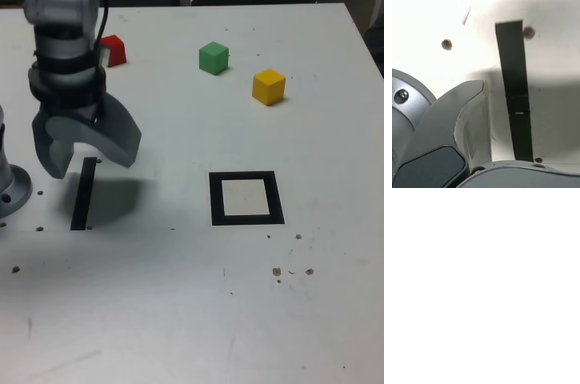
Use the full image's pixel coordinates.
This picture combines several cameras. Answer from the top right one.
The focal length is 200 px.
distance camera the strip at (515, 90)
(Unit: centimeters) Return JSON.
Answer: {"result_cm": 17.2}
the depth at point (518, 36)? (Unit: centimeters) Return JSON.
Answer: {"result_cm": 14.8}
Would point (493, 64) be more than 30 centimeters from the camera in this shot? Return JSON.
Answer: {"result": false}
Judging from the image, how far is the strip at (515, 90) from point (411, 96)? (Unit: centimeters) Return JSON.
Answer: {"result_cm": 9.2}
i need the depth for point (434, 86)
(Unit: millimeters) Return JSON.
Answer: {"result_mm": 182}
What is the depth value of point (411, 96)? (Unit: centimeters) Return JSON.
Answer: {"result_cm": 17.5}
